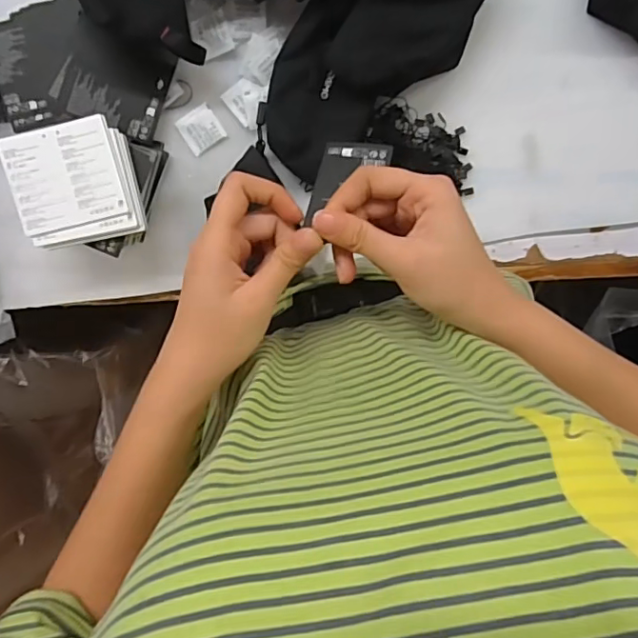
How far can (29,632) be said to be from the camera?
0.309 metres

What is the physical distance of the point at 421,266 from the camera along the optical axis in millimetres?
285

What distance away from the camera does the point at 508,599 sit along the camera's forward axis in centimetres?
18.5

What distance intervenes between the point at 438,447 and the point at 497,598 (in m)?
0.061

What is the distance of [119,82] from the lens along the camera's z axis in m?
0.516

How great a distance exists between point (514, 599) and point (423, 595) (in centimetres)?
3.0

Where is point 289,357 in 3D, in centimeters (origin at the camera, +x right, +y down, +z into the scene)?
(-1.8, 2.3, 34.6)

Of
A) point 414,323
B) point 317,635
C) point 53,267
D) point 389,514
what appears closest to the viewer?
point 317,635

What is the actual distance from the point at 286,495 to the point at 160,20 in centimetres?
43.0

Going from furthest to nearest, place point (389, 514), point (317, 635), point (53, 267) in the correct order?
point (53, 267), point (389, 514), point (317, 635)

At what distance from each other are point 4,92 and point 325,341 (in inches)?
17.08

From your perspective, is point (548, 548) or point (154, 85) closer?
point (548, 548)

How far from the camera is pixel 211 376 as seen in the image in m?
0.306

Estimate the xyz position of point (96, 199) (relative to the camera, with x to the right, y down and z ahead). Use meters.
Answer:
(-0.205, -0.113, 0.500)

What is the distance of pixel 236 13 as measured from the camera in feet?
1.667

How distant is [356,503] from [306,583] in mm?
34

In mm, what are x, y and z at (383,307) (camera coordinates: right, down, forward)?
(46, -9, 374)

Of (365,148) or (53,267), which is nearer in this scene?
(365,148)

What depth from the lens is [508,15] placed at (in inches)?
19.39

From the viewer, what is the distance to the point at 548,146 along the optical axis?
0.524 metres

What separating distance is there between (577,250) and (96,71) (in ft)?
1.704

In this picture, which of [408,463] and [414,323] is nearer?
[408,463]

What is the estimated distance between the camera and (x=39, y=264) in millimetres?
598
